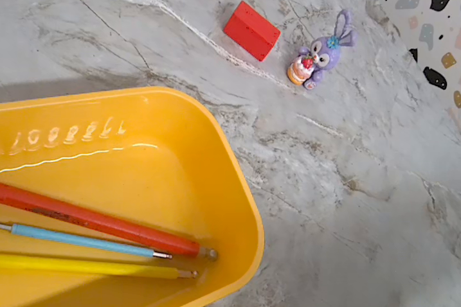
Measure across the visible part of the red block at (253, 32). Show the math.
Actual size ≈ 5.7 cm
Edge pixels: (232, 15), (272, 48)
Apparent size = √((272 - 232)² + (48 - 15)²) = 52 px
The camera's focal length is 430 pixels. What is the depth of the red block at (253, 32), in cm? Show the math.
Distance from the camera = focal length · actual size / apparent size = 430 · 5.7 / 52 = 47.1 cm
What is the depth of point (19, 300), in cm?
29.9
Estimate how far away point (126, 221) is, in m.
0.34
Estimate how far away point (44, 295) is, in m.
0.31
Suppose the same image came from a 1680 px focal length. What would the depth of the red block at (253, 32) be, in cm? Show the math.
Distance from the camera = focal length · actual size / apparent size = 1680 · 5.7 / 52 = 184.2 cm
